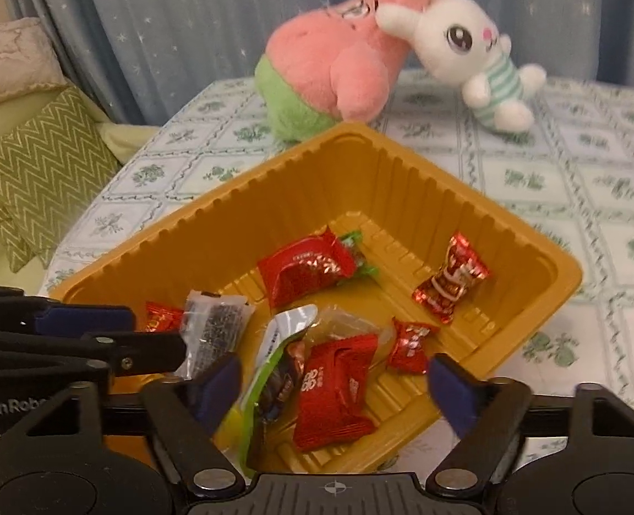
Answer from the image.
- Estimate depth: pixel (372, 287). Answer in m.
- 0.285 meters
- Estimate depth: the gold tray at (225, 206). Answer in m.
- 0.285 meters
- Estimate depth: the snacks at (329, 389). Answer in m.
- 0.208 meters
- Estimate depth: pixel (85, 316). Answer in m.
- 0.188 meters
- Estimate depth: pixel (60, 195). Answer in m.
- 0.939 meters
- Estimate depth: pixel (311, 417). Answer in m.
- 0.205 meters
